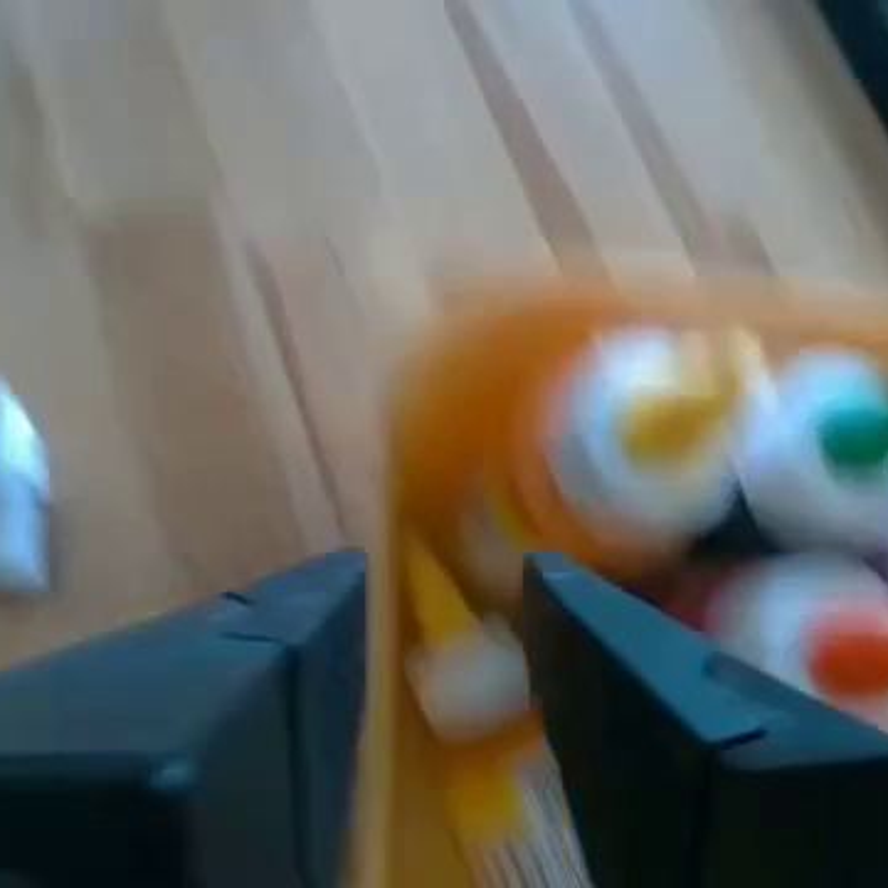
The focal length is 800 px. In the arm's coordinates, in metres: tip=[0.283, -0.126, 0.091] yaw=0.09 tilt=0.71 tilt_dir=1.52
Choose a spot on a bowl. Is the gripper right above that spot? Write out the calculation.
Bowl: at (415, 393)
Spot straight below the gripper: (374, 647)
Gap right in the image ≈ 0.000 m
Gap up in the image ≈ 0.043 m
Image right, in the arm's axes = (cos(yaw), sin(yaw)) = (cos(0.09), sin(0.09)) = (0.996, 0.090)
Image up, in the arm's axes = (-sin(yaw), cos(yaw)) = (-0.090, 0.996)
Move = gap right × image right + gap up × image up = 0.000 × (0.996, 0.090) + 0.043 × (-0.090, 0.996) = (-0.004, 0.043) m
Goal = tip + move = (0.283, -0.126) + (-0.004, 0.043) = (0.279, -0.083) m
Distance to move = √((-0.004)² + 0.043²) = 0.043 m
Lined up (within 0.02 m)? 0.043 ≥ 0.02, so no
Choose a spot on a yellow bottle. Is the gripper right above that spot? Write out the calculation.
Yellow bottle: at (445, 647)
Spot straight below the gripper: (374, 647)
Gap right in the image ≈ 0.011 m
Gap up in the image ≈ -0.003 m
Image right, in the arm's axes = (cos(yaw), sin(yaw)) = (cos(0.09), sin(0.09)) = (0.996, 0.090)
Image up, in the arm's axes = (-sin(yaw), cos(yaw)) = (-0.090, 0.996)
Move = gap right × image right + gap up × image up = 0.011 × (0.996, 0.090) + (-0.003) × (-0.090, 0.996) = (0.011, -0.002) m
Goal = tip + move = (0.283, -0.126) + (0.011, -0.002) = (0.294, -0.128) m
Distance to move = √(0.011² + (-0.002)²) = 0.011 m
Lined up (within 0.02 m)? 0.011 < 0.02, so yes
